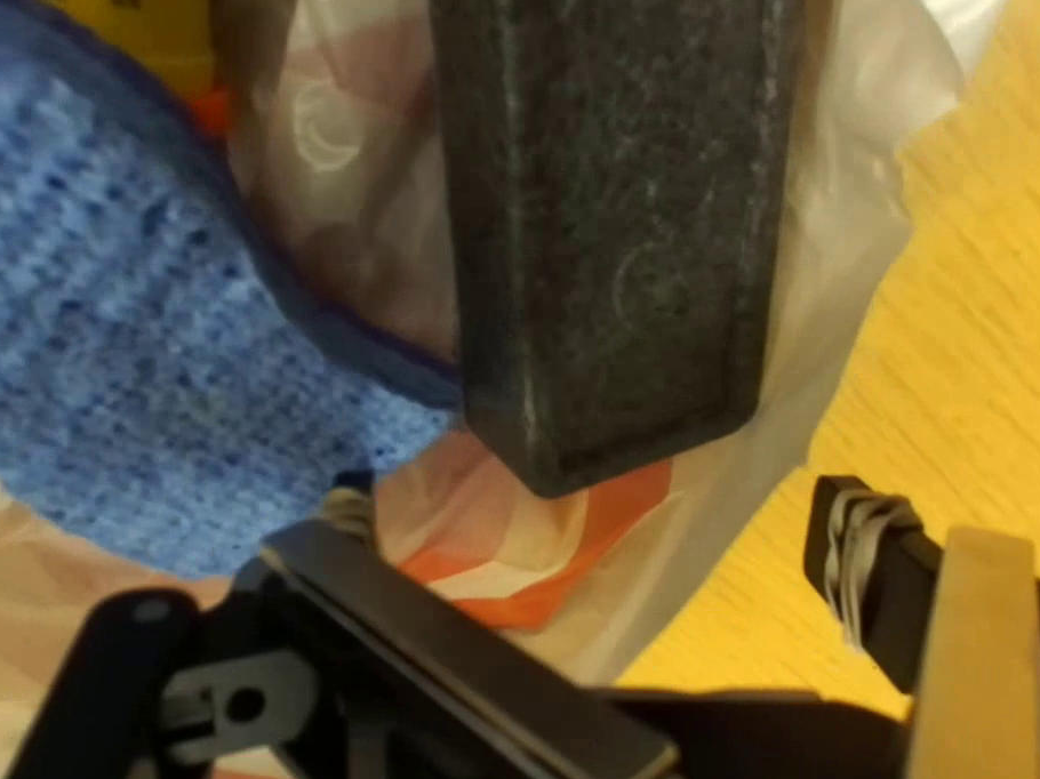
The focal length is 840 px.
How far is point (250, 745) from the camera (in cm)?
11.1
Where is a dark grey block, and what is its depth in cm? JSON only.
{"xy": [613, 72], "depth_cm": 11.7}
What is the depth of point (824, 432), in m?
0.202
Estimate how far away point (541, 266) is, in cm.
12.8
